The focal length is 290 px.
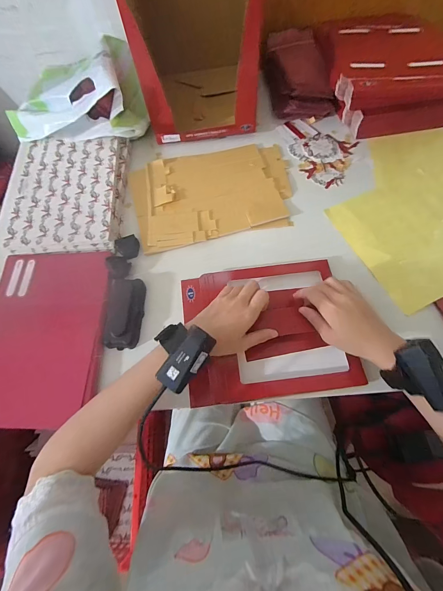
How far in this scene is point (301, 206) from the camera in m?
0.52

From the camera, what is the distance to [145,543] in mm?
301

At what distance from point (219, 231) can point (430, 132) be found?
485mm

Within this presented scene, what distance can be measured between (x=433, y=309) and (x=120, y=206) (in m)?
0.54

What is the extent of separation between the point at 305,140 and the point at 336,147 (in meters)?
0.06

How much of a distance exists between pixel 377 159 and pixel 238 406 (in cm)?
54.5

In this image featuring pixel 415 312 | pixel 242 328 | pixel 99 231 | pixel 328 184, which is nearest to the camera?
pixel 242 328

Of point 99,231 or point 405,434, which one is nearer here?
point 99,231

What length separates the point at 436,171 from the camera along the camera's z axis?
54.6 centimetres

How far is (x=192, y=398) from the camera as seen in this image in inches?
15.50

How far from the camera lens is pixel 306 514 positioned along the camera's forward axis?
1.052 feet

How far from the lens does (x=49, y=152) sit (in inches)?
21.81

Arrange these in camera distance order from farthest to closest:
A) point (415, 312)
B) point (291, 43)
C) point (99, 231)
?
point (291, 43), point (99, 231), point (415, 312)

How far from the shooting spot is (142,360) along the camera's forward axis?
1.220 ft

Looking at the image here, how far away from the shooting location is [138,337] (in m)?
0.43

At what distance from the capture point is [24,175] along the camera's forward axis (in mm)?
530

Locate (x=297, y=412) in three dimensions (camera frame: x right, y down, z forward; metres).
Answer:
(0.129, 0.199, 0.490)

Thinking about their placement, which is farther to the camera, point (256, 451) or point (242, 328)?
point (256, 451)

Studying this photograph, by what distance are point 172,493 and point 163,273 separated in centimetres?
33.1

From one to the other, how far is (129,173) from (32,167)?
17.7 cm

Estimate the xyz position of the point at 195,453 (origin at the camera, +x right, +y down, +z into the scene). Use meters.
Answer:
(-0.044, 0.266, 0.484)

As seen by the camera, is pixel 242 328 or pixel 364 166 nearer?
pixel 242 328

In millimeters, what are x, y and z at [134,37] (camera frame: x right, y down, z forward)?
(-128, -378, 422)
